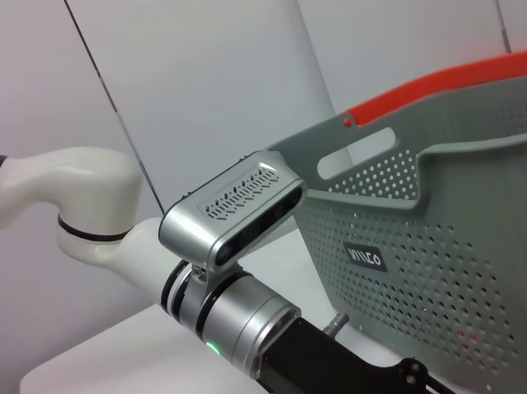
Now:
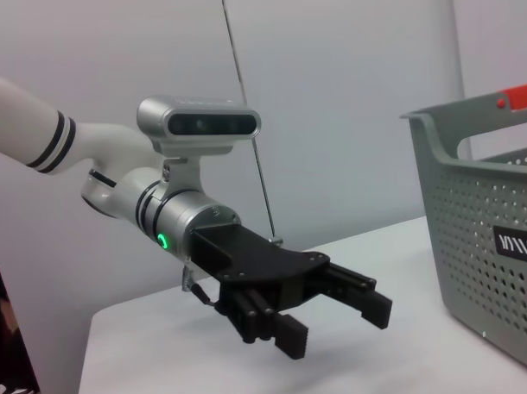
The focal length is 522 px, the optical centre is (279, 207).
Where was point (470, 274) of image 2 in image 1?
[339, 280]
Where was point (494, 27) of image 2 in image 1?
[343, 42]
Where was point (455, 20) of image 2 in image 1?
[311, 37]
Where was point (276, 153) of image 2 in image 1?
[172, 185]
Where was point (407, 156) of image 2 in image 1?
hidden
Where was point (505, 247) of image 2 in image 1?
[354, 258]
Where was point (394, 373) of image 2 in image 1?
hidden
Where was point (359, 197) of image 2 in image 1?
hidden
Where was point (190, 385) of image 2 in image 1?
out of view
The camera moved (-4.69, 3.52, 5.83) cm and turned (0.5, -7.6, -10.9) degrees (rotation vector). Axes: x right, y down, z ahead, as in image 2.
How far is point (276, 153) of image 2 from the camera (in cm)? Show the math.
Match in image 1: (172, 185)
Lens distortion: small
Corrected for the turn = (172, 185) rotated by (-0.5, 7.6, 10.9) degrees = (248, 177)
Disparity in x = 248 - 276 = -28 px
Pixels from centre = 248 - 279 = -31 px
Depth = (focal length · move right - pixels from centre · move ahead) / disparity = (522 · (-4.69) - (-31) · 5.83) / (-28) = (-2448.18 - (-180.73)) / (-28) = -2267.45 / (-28) = 81.0 cm
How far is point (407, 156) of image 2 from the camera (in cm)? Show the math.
Match in image 1: hidden, so can't triangulate
Depth by eye ≈ 86.1 cm
